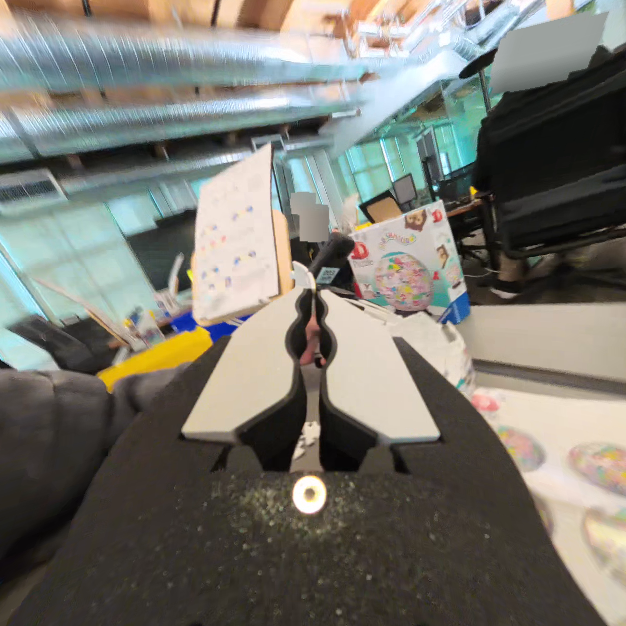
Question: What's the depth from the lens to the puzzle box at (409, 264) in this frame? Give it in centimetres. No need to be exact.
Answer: About 44 cm

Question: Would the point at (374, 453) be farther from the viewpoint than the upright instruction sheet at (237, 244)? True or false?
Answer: False

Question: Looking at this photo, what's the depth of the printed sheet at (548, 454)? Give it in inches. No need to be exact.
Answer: About 8 in

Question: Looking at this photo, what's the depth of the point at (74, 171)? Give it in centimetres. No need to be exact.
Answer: About 369 cm

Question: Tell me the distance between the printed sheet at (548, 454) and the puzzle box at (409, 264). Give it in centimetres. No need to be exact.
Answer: About 31 cm

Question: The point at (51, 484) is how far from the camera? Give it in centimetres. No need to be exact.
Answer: About 31 cm

